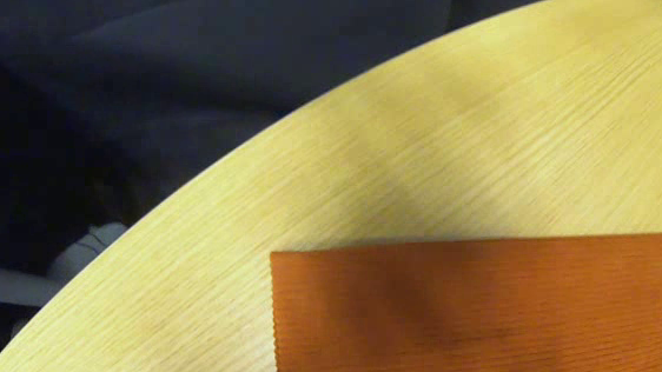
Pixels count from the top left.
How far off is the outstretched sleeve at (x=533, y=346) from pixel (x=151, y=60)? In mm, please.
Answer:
658 mm.
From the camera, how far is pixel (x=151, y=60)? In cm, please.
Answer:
55.2 cm.
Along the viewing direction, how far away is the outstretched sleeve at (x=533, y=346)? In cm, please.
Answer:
12.3 cm.
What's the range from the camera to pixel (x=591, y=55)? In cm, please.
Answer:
19.6 cm.
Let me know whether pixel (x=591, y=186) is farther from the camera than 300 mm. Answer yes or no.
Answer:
No.
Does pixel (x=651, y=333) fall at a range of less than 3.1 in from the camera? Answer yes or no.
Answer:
No.
